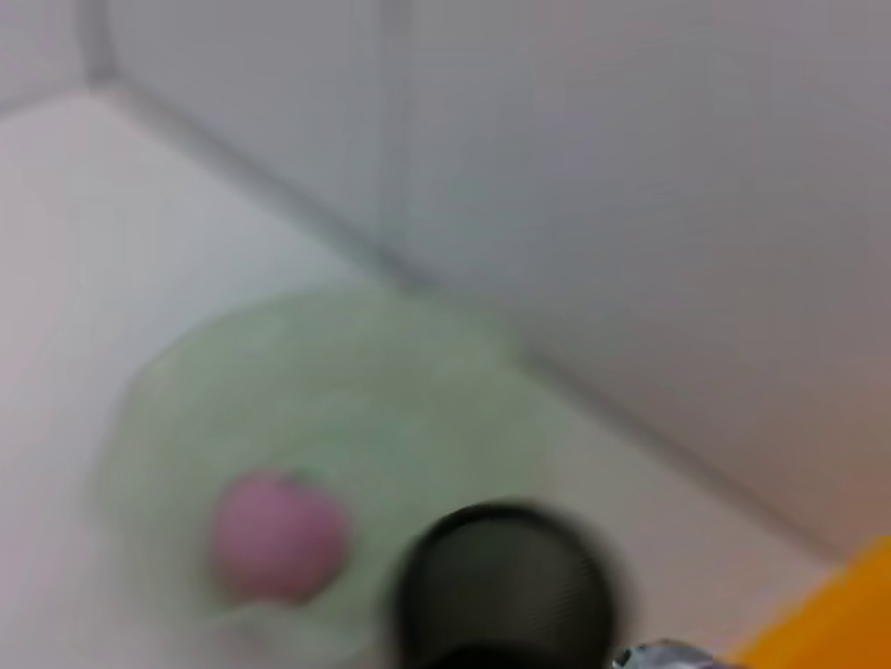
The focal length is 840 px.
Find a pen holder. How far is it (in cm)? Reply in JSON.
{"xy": [503, 586], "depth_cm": 31.1}
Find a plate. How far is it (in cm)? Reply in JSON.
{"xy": [350, 390], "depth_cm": 48.6}
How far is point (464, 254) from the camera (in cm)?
54.3
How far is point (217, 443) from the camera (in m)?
0.45
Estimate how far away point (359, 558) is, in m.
0.41
